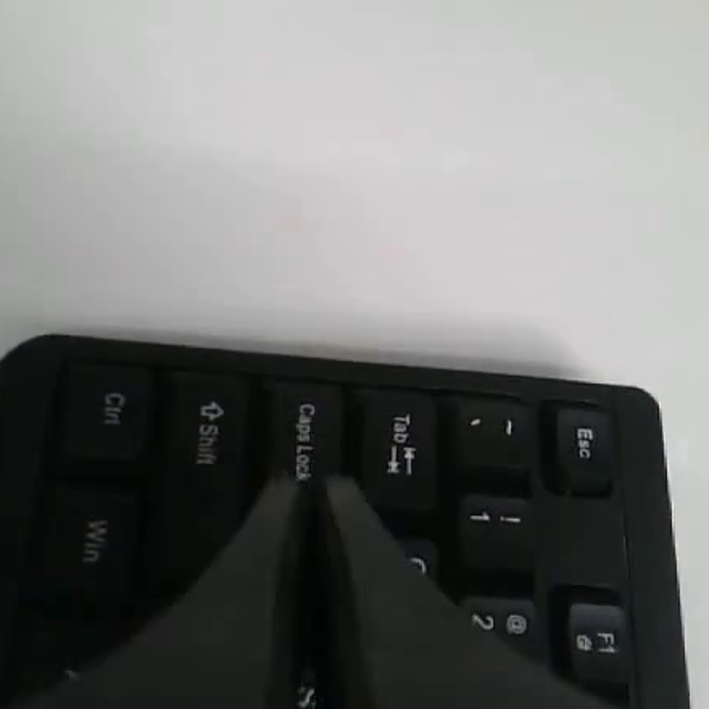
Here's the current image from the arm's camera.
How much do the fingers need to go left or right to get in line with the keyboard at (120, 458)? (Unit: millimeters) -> Left: 35 mm
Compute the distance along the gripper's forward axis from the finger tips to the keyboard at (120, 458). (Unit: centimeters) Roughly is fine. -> 3 cm
